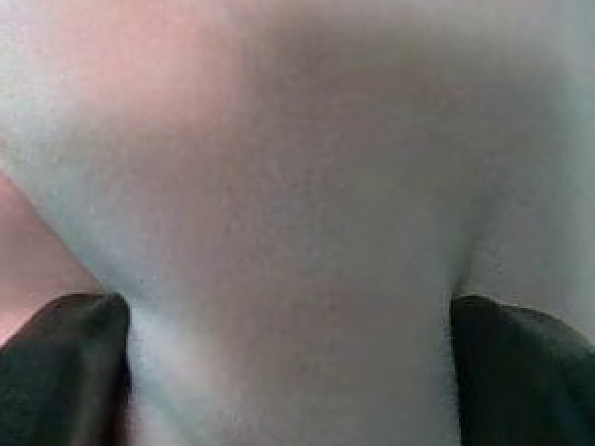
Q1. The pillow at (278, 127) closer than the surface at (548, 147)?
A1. yep

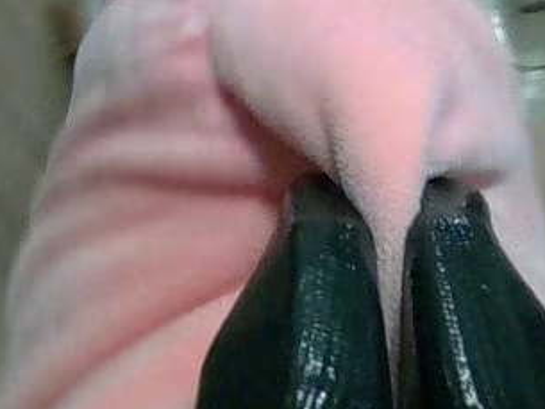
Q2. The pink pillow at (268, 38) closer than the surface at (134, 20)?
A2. yep

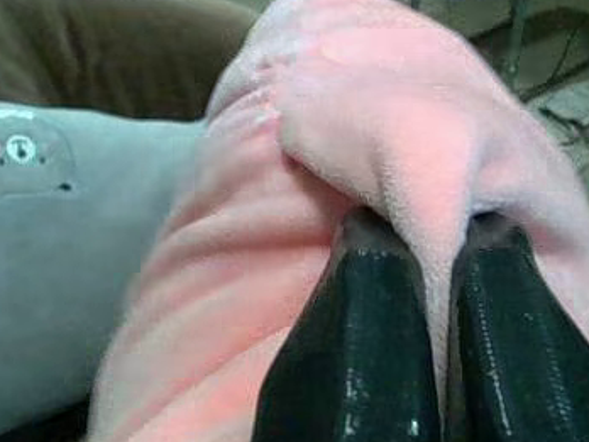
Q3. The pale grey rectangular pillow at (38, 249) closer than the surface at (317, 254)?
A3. nope

